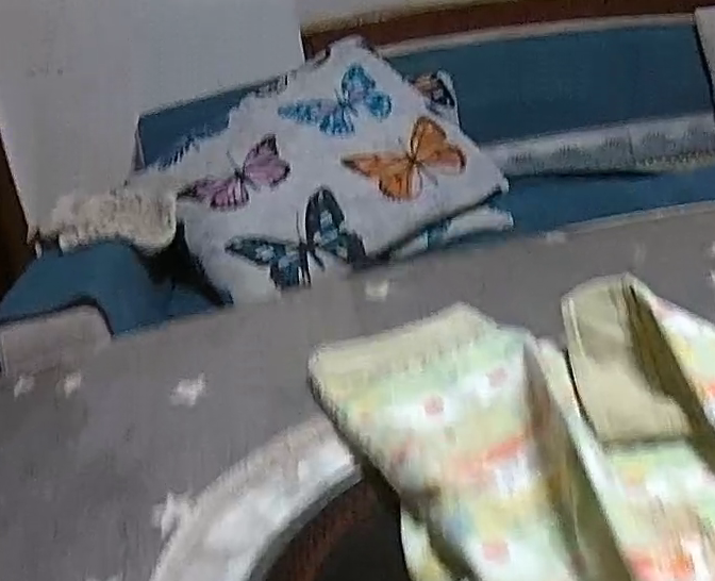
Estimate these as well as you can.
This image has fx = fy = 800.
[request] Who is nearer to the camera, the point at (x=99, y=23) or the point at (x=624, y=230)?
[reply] point at (x=624, y=230)
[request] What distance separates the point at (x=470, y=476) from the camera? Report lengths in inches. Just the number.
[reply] 12.2
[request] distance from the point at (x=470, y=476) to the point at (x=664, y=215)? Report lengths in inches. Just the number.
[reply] 13.6
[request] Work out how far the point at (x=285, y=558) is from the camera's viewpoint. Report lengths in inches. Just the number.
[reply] 11.8
